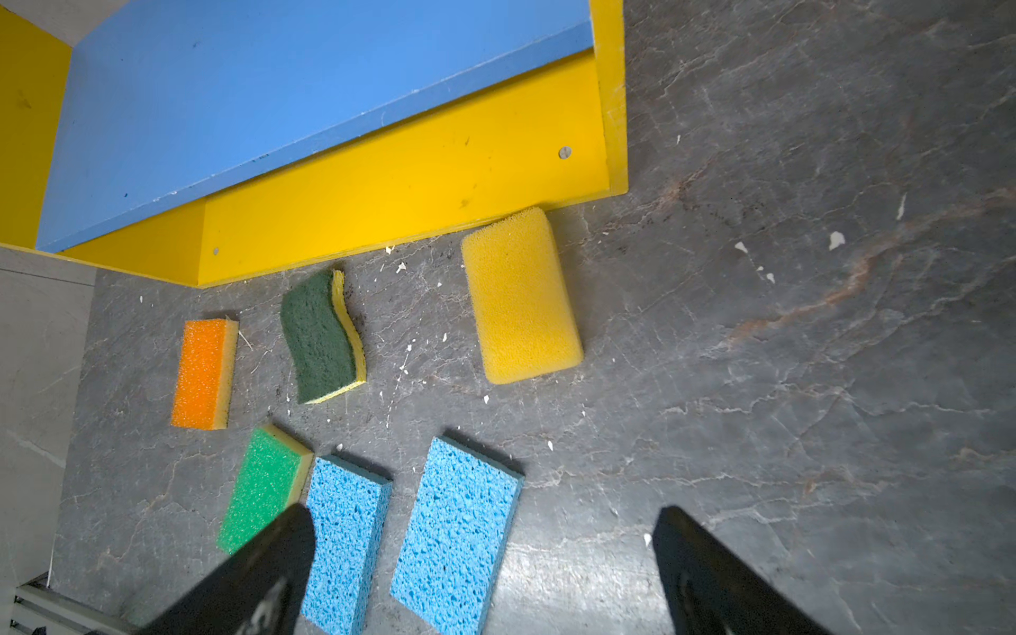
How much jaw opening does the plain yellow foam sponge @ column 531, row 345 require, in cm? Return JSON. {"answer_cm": 7.0}
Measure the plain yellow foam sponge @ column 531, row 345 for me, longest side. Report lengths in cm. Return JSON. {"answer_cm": 11.3}
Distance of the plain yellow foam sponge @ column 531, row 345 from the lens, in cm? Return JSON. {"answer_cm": 25.3}
